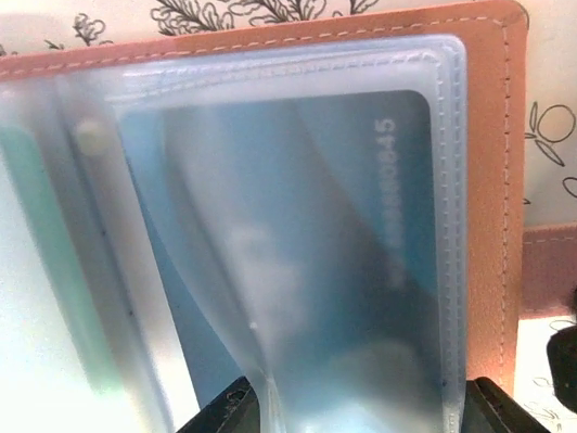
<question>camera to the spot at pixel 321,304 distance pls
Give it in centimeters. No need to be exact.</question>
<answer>9 centimetres</answer>
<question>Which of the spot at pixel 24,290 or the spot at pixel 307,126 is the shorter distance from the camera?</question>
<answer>the spot at pixel 307,126</answer>
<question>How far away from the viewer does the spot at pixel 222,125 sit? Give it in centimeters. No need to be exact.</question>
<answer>9 centimetres</answer>
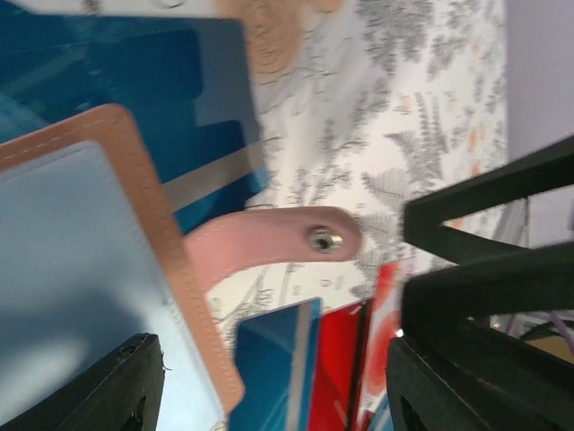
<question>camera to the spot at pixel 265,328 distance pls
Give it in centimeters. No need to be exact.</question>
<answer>15 centimetres</answer>
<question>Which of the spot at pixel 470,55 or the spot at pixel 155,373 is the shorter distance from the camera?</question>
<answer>the spot at pixel 155,373</answer>
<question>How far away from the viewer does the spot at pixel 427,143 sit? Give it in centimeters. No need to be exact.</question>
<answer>25 centimetres</answer>
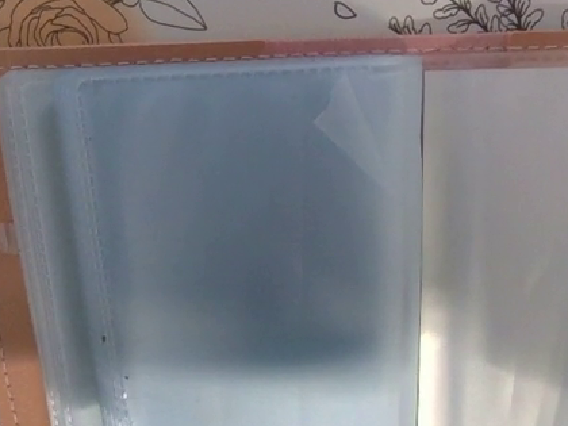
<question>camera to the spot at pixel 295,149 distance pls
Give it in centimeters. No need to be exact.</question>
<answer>9 centimetres</answer>
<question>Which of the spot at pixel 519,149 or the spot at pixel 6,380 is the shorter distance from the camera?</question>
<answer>the spot at pixel 519,149</answer>
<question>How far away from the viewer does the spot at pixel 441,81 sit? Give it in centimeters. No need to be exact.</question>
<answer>10 centimetres</answer>
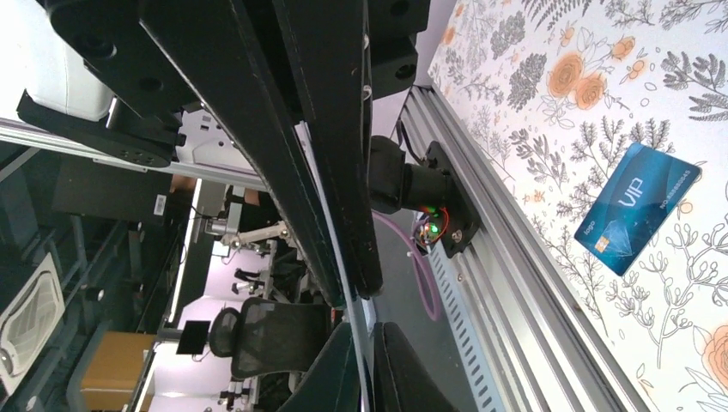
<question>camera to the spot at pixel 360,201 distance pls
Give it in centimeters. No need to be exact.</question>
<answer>8 centimetres</answer>
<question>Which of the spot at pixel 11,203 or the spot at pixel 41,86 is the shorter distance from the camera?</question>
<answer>the spot at pixel 41,86</answer>
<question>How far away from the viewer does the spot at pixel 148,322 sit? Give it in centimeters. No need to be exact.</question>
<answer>504 centimetres</answer>
